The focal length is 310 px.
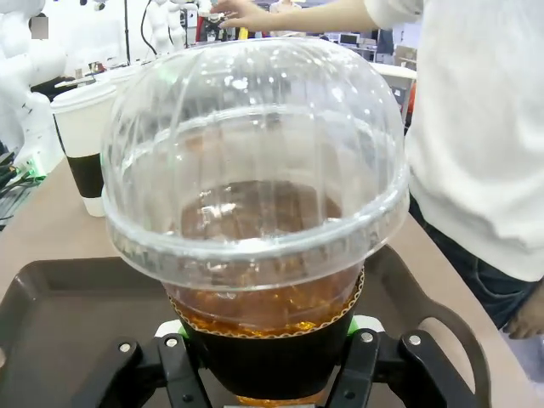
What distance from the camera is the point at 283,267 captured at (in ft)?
0.224

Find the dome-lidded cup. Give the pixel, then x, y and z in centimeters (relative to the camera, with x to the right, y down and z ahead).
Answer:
[254, 169], at (-0.5, -1.1, 7.8)

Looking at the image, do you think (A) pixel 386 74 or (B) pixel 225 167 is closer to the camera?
(B) pixel 225 167

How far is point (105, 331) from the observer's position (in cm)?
22.2

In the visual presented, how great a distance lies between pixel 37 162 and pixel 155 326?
31.54 inches

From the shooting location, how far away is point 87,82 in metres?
1.943

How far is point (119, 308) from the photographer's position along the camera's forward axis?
0.803 ft

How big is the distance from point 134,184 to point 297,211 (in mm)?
44

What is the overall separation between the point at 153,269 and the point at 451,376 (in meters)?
0.091

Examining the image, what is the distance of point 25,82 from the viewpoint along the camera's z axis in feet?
1.944

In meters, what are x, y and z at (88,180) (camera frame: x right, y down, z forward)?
(-0.228, -0.039, 0.334)

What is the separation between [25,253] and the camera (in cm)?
29.8

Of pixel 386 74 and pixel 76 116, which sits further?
pixel 386 74

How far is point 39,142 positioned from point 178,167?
924 mm

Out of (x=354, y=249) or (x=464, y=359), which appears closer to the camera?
(x=354, y=249)

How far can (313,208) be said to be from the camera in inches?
3.04

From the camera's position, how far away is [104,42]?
2.006 m

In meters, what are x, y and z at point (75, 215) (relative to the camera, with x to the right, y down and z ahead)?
(-0.277, 0.005, 0.370)
